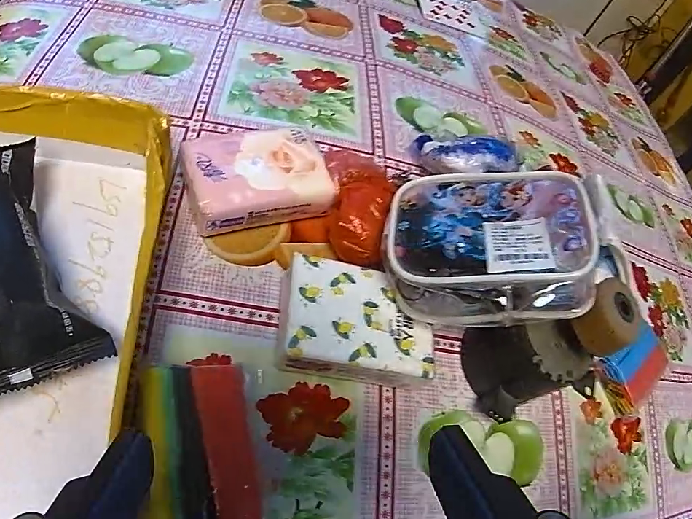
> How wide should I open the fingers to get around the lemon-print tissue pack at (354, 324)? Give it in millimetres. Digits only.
74
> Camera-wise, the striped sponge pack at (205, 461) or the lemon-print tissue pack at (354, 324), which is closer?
striped sponge pack
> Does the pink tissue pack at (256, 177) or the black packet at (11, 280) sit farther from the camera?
pink tissue pack
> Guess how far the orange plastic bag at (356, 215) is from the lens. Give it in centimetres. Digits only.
21.8
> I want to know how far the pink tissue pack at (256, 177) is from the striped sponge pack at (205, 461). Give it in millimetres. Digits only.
141
